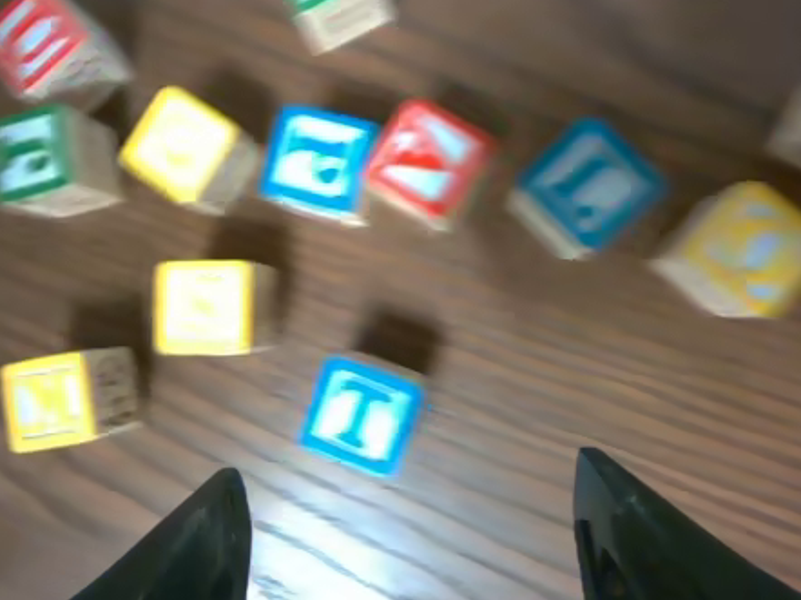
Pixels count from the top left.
### If a zoomed-in crop is centered on the yellow cube at (211, 294) and I want it on the blue cube at (368, 394) instead, which way do I slide the crop, right or left?
Right.

### If motion from the yellow cube at (211, 294)'s position to the blue cube at (368, 394)'s position continued one more equal step, would it end up to the right or left of the blue cube at (368, 394)?
Right.

### Measuring distance in pixels from the image's bottom edge, which of the yellow block at (183, 138) or the yellow cube at (211, 294) is closer?
The yellow cube.

### If a gradient fades the image to black at its bottom edge, which of the blue cube at (368, 394) or the yellow block at (183, 138) would be dimmed more?
The blue cube.

